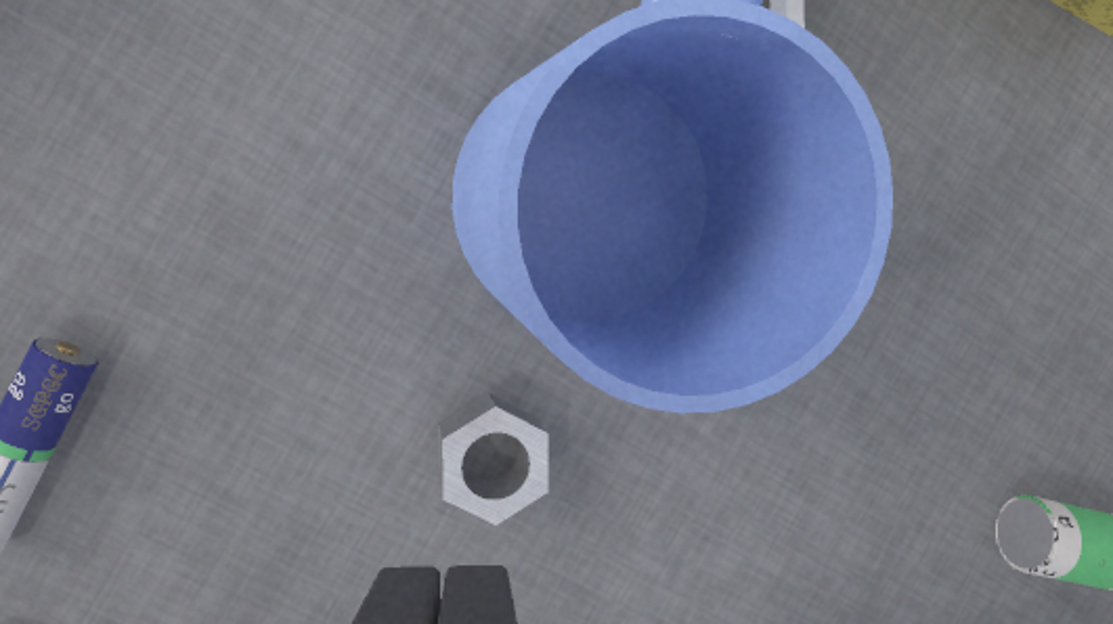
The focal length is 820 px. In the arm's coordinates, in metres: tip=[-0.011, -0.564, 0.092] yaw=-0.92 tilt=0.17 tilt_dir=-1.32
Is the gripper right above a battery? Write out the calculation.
Battery: pixel (13, 453)
Where the gripper would land: (415, 446)
Offset right in the image ≈ -0.088 m
Offset up in the image ≈ 0.009 m
Image right, in the arm's axes = (cos(yaw), sin(yaw)) = (cos(-0.92), sin(-0.92)) = (0.606, -0.796)
Image up, in the arm's axes = (-sin(yaw), cos(yaw)) = (0.796, 0.606)
Move = offset right × image right + offset up × image up = -0.088 × (0.606, -0.796) + 0.009 × (0.796, 0.606) = (-0.046, 0.076) m
Target = tip + move = (-0.011, -0.564) + (-0.046, 0.076) = (-0.057, -0.488) m
Length of the move = √((-0.046)² + 0.076²) = 0.089 m
Lined up (within 0.02 m)? 0.089 ≥ 0.02, so no
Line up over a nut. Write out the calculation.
Nut: pixel (506, 486)
Where the gripper would land: (415, 446)
Offset right in the image ≈ 0.022 m
Offset up in the image ≈ -0.009 m
Image right, in the arm's axes = (cos(yaw), sin(yaw)) = (cos(-0.92), sin(-0.92)) = (0.606, -0.796)
Image up, in the arm's axes = (-sin(yaw), cos(yaw)) = (0.796, 0.606)
Move = offset right × image right + offset up × image up = 0.022 × (0.606, -0.796) + (-0.009) × (0.796, 0.606) = (0.006, -0.023) m
Target = tip + move = (-0.011, -0.564) + (0.006, -0.023) = (-0.005, -0.587) m
Length of the move = √(0.006² + (-0.023)²) = 0.024 m
Lined up before moving (within 0.02 m)? 0.024 ≥ 0.02, so no
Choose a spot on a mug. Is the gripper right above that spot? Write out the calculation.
Mug: pixel (684, 181)
Where the gripper would land: (415, 446)
Offset right in the image ≈ 0.069 m
Offset up in the image ≈ 0.066 m
Image right, in the arm's axes = (cos(yaw), sin(yaw)) = (cos(-0.92), sin(-0.92)) = (0.606, -0.796)
Image up, in the arm's axes = (-sin(yaw), cos(yaw)) = (0.796, 0.606)
Move = offset right × image right + offset up × image up = 0.069 × (0.606, -0.796) + 0.066 × (0.796, 0.606) = (0.094, -0.015) m
Target = tip + move = (-0.011, -0.564) + (0.094, -0.015) = (0.083, -0.579) m
Length of the move = √(0.094² + (-0.015)²) = 0.095 m
Lined up (within 0.02 m)? 0.095 ≥ 0.02, so no
